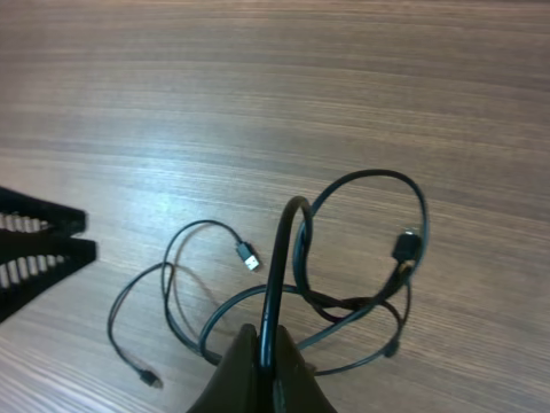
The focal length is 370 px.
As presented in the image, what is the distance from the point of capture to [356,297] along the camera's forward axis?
36.5cm

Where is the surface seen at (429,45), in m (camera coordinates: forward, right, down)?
(0.412, 0.170, -0.178)

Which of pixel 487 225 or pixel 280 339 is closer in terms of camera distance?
pixel 280 339

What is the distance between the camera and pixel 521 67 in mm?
382

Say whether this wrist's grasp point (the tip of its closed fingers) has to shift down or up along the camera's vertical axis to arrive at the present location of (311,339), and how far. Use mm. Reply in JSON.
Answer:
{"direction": "down", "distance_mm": 95}

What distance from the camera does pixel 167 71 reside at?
1.608ft

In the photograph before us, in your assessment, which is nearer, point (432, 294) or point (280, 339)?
point (280, 339)

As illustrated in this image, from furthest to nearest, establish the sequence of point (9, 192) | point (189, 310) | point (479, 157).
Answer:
point (189, 310) → point (479, 157) → point (9, 192)

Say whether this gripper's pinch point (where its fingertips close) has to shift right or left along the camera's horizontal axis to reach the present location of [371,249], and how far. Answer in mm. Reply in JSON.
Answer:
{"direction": "right", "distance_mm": 99}

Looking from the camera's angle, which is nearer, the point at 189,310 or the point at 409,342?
the point at 409,342

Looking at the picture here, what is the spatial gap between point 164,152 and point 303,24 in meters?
0.233

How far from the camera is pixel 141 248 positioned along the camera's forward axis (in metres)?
0.435

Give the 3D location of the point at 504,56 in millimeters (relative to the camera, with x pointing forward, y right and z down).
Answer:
(389, 238, -155)

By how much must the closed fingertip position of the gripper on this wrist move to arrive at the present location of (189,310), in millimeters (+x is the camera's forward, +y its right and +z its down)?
(308, -90, 78)

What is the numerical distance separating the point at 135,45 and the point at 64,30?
143 millimetres

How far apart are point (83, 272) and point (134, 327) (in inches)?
3.96

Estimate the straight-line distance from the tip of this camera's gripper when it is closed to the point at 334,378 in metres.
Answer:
0.294

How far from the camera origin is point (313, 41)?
448 mm

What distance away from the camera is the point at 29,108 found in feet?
1.761

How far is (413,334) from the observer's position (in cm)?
34.6

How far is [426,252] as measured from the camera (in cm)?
36.0

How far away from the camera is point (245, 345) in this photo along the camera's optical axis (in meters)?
0.078

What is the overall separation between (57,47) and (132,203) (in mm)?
302

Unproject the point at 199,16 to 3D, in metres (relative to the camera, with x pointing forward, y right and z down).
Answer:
(0.500, -0.102, -0.258)

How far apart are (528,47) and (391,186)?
20.1 centimetres

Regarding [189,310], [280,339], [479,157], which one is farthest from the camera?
[189,310]

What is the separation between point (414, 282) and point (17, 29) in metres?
0.699
